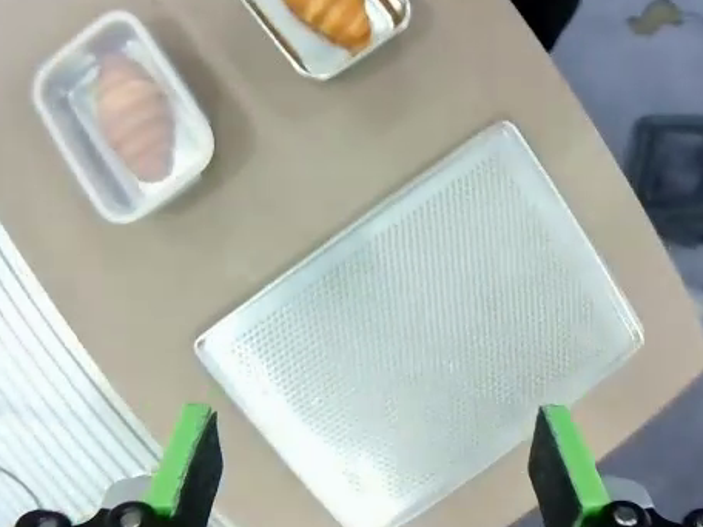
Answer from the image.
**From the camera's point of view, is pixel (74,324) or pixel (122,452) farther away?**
pixel (122,452)

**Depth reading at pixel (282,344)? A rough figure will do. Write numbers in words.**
fifty-seven centimetres

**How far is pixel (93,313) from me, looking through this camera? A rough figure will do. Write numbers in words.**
fifty-six centimetres

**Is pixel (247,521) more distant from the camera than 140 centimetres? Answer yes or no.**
no

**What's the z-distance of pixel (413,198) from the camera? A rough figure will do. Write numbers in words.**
fifty-six centimetres

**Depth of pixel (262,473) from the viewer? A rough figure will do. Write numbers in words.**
fifty-nine centimetres

